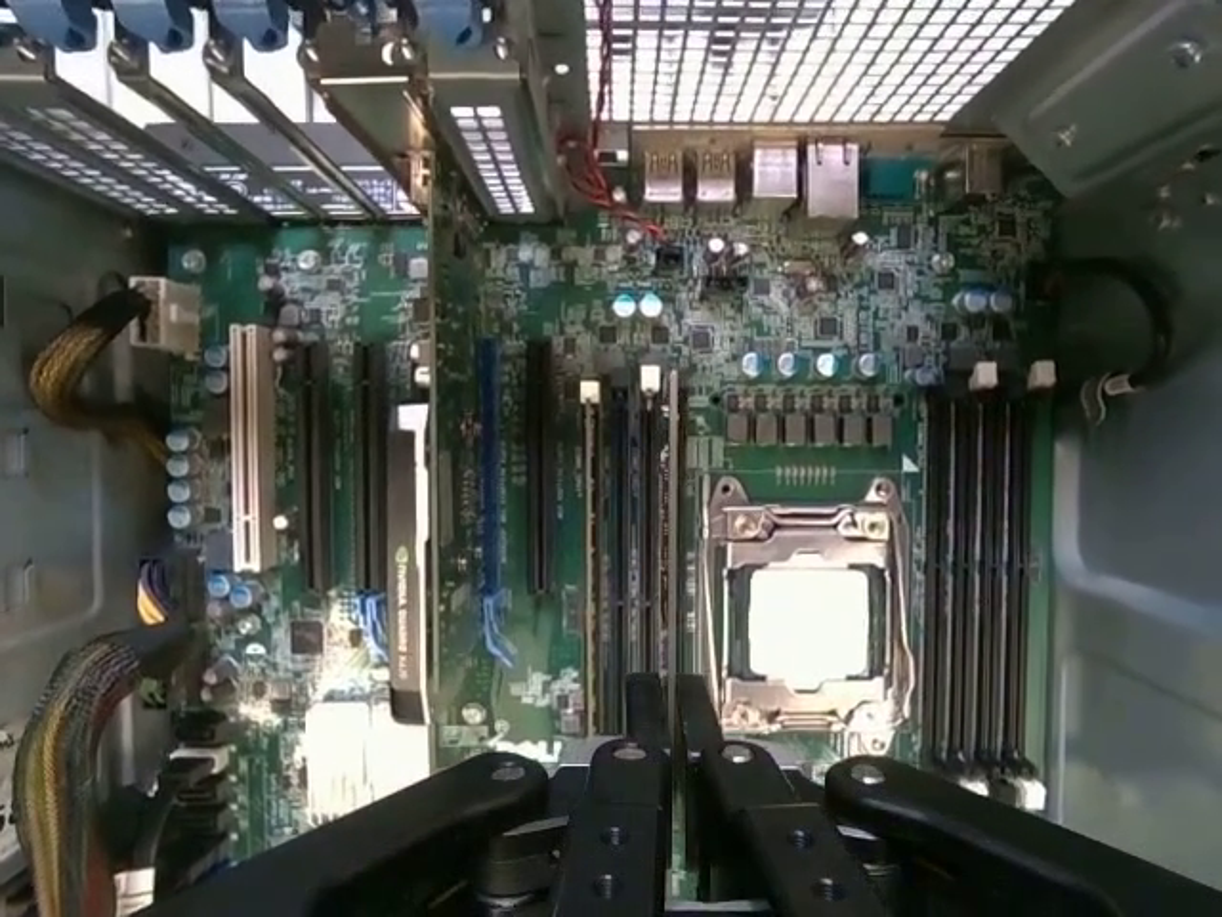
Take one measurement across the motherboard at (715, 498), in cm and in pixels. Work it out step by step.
True size ≈ 31.6 cm
Endpoints: (171, 523), (1048, 483)
Size in the image = √((1048 - 171)² + (523 - 483)²) = 878 px
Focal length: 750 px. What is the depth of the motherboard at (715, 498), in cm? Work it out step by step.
Distance from the camera = focal length × true size / size in the image = 750 × 31.6 / 878 = 27.0 cm
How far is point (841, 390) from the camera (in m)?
0.272
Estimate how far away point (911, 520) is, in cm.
27.3
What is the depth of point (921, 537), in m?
0.274
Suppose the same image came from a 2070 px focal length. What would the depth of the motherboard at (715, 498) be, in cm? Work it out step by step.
Distance from the camera = focal length × true size / size in the image = 2070 × 31.6 / 878 = 74.5 cm
